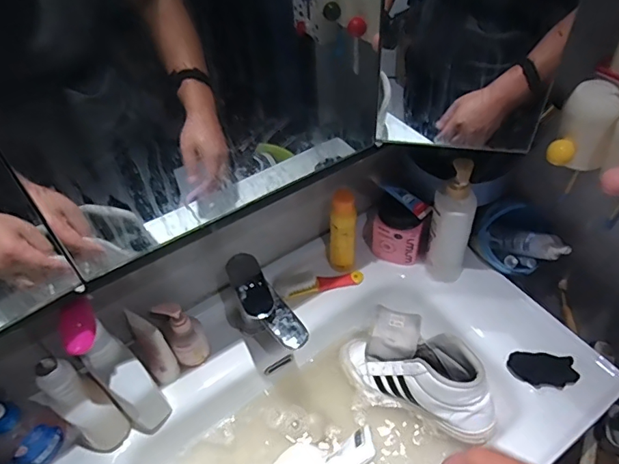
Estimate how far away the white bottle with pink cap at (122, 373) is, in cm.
62.5
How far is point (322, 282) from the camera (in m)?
0.838
